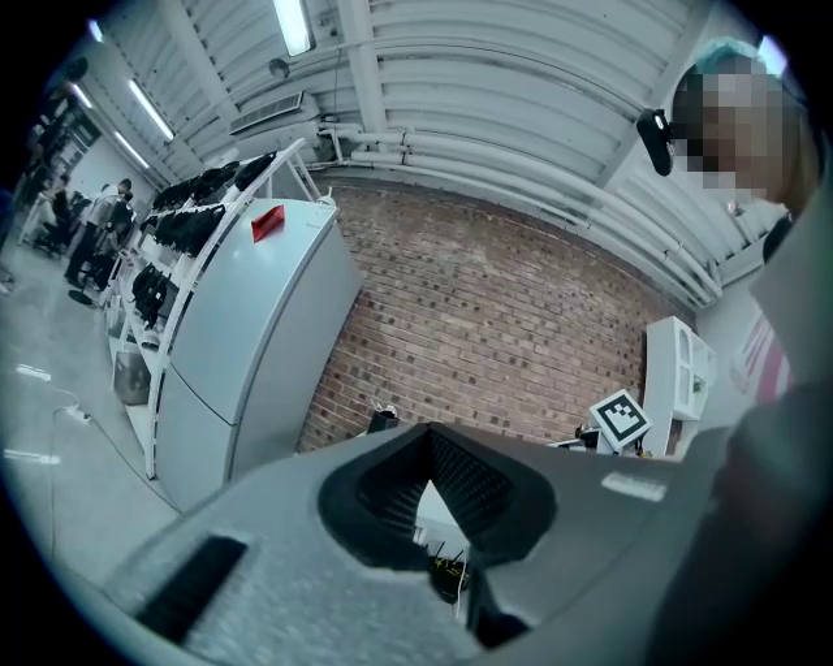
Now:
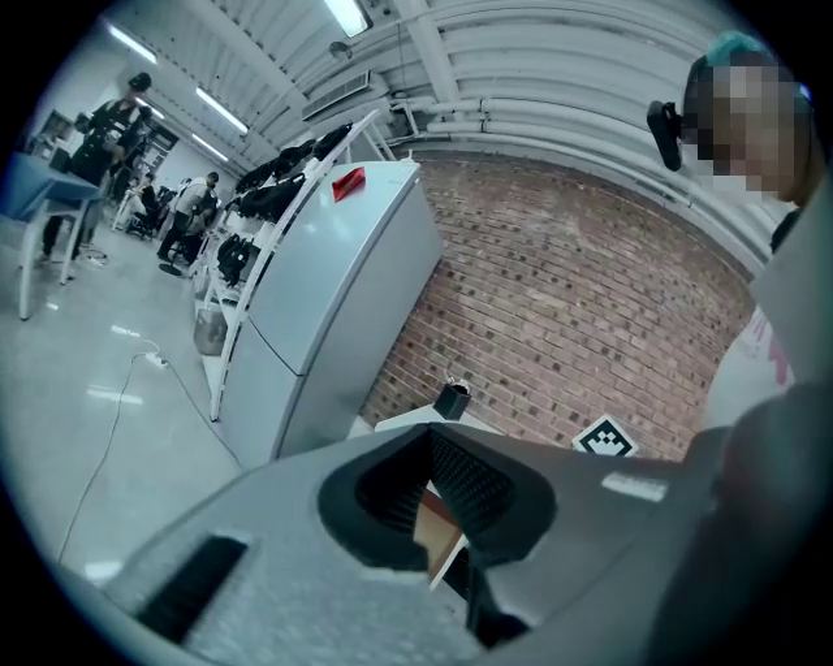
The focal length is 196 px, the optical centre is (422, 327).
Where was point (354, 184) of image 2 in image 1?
[273, 224]
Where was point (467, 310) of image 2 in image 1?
[388, 337]
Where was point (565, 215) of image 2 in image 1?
[473, 244]
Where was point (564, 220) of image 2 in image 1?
[472, 249]
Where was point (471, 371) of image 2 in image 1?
[398, 394]
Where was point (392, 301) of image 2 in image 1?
[315, 337]
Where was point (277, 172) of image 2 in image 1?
[197, 194]
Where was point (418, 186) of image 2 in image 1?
[336, 227]
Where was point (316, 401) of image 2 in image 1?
[253, 446]
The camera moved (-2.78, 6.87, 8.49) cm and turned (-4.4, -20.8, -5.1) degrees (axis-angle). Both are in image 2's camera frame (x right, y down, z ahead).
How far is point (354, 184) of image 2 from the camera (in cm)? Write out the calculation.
Same point in image 1: (273, 224)
Lens distortion: too large to triangulate
Estimated depth ≈ 64.6 cm
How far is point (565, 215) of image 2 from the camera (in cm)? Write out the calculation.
Same point in image 1: (473, 244)
Lens distortion: too large to triangulate
Estimated depth ≈ 94.4 cm
